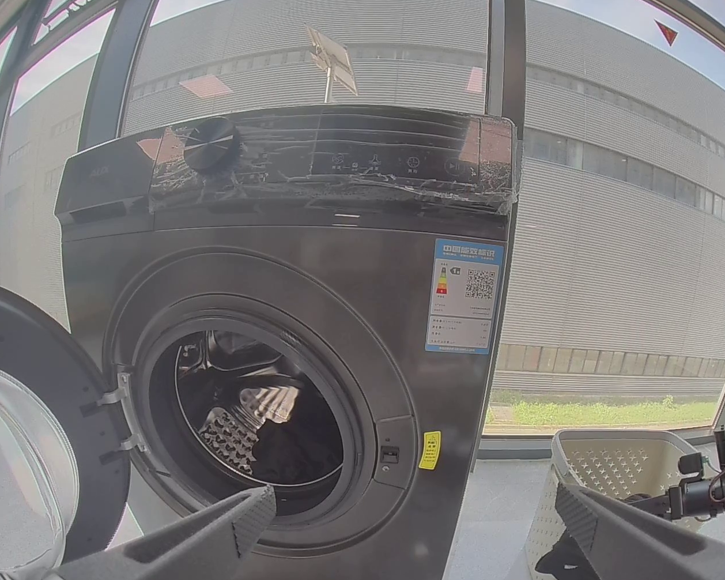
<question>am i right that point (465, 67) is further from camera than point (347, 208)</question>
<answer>yes</answer>
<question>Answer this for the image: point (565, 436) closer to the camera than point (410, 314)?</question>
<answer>no</answer>
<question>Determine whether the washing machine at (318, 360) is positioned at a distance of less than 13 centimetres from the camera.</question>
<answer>no</answer>
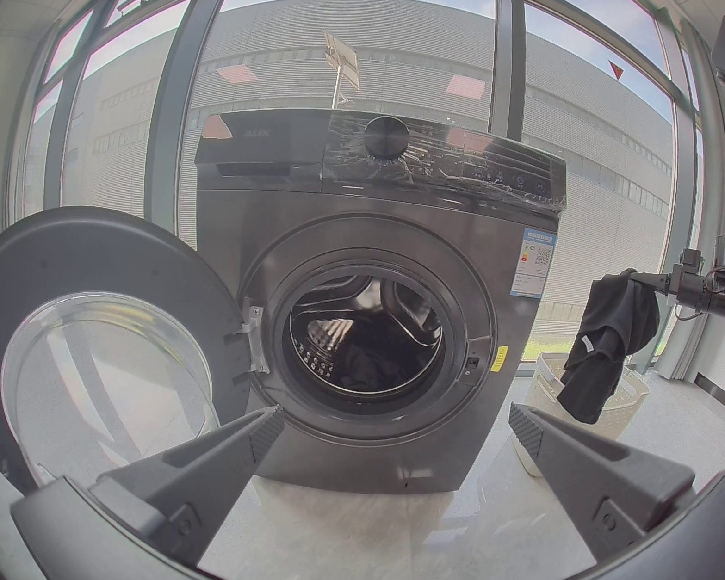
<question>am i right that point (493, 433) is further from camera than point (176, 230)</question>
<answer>no</answer>
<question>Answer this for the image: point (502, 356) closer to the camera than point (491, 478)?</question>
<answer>yes</answer>
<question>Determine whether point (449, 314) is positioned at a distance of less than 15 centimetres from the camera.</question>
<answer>no</answer>
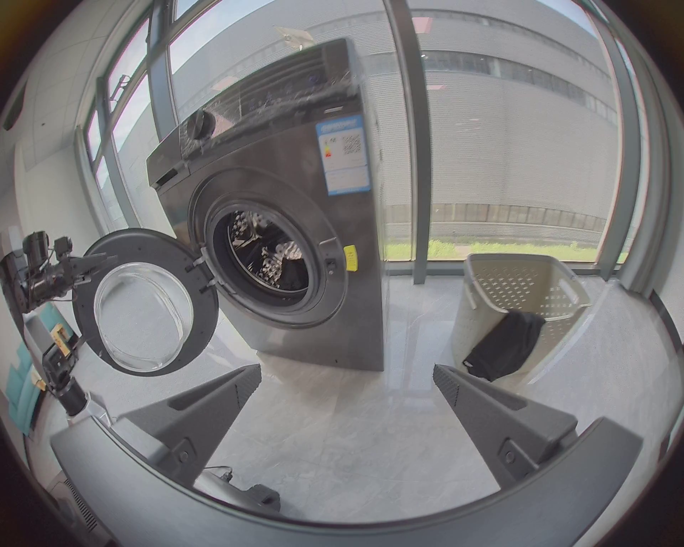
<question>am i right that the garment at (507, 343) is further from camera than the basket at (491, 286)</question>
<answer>no</answer>
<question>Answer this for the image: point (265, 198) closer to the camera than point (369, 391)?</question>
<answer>yes</answer>
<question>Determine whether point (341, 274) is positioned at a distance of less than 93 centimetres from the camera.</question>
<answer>yes</answer>
